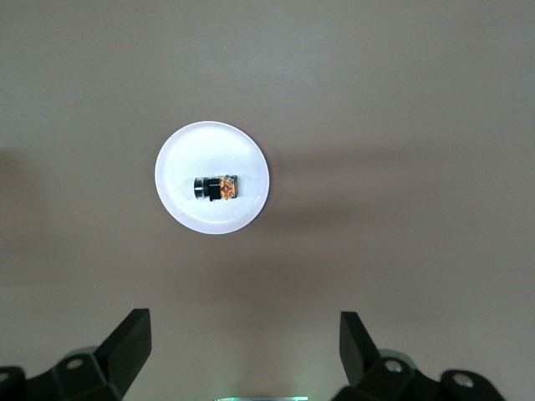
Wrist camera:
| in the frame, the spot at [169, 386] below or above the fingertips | below |
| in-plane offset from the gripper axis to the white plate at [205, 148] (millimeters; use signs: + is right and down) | -87, -103 |
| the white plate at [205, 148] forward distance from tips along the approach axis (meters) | 0.360 |
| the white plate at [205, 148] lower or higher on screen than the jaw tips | higher |
